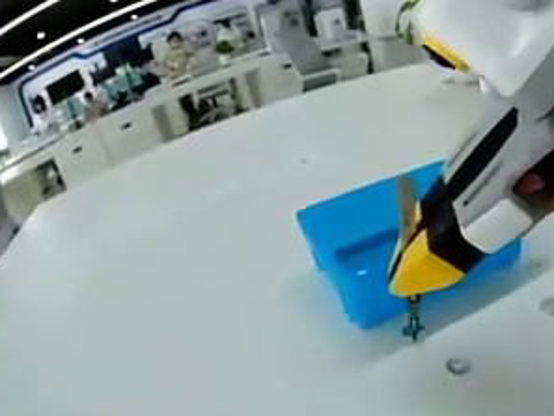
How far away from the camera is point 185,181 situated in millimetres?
718

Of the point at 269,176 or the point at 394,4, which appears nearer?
the point at 269,176

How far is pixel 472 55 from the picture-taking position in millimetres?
133

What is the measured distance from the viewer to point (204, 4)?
192.93 inches

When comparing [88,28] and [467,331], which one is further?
[88,28]

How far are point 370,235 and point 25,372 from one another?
409mm

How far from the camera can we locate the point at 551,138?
0.131 m

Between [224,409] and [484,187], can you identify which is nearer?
[484,187]

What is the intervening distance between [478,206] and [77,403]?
0.350 meters

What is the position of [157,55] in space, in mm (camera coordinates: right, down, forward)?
(-1644, -2069, 4881)

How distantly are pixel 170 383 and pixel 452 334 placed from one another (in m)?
0.221

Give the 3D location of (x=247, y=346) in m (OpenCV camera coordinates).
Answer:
(-0.026, 0.110, 0.302)

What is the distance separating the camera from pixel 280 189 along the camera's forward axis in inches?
21.86

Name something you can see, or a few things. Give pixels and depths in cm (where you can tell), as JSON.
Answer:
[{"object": "white tabletop", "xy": [178, 379], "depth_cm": 28.9}, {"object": "small silver ring washer", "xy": [456, 366]}, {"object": "shallow blue rectangular plastic container", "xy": [362, 250], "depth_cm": 35.7}]

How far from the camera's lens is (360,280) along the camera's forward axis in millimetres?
251

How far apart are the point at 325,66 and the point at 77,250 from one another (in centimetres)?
218.7

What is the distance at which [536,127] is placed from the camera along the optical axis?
137 millimetres

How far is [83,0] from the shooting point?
433.0 centimetres
